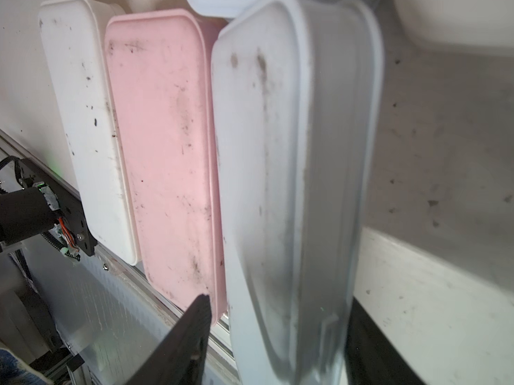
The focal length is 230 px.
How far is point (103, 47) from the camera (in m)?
0.15
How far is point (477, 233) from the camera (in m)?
0.10
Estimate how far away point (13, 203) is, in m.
0.30
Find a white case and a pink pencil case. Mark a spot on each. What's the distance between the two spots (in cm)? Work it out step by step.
White case: at (73, 17), depth ≈ 15.5 cm
Pink pencil case: at (156, 44), depth ≈ 12.4 cm
Gap in the image plane ≈ 7.8 cm
Depth gap = 15.5 - 12.4 = 3.1 cm
Distance = √(gap in the image plane² + depth gap²) = √(7.8² + 3.1²) = 8.4 cm
